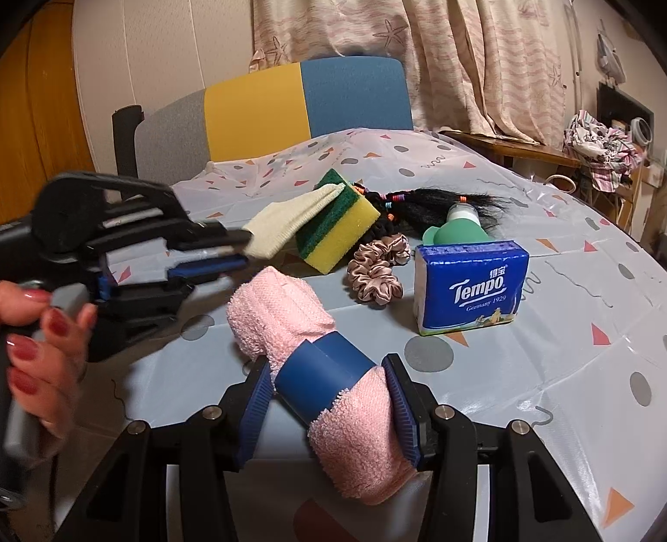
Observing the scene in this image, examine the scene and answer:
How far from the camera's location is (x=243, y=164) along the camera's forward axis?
82.4cm

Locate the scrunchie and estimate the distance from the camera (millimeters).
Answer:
(377, 270), 199 millimeters

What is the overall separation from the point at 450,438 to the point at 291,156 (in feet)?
2.542

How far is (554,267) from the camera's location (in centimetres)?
19.6

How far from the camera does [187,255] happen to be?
28.8 cm

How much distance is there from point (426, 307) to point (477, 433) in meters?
0.090

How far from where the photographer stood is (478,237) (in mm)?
202

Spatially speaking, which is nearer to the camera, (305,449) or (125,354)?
(305,449)

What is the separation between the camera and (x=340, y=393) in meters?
0.094

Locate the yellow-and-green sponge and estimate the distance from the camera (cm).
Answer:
[338,231], 20.7 cm

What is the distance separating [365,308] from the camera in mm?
189

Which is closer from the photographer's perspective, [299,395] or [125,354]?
[299,395]

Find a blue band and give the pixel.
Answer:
(325, 379)

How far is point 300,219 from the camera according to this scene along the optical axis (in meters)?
0.188

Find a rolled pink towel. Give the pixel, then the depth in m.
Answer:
(281, 314), 0.118 m

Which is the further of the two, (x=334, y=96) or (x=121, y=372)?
(x=334, y=96)

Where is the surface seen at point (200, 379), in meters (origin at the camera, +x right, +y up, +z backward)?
(-0.086, -0.068, -0.145)

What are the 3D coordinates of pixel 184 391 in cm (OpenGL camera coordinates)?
(-9.4, -7.5, -13.6)

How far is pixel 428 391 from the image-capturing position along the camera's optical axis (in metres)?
0.084

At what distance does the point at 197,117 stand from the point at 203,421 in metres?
1.092
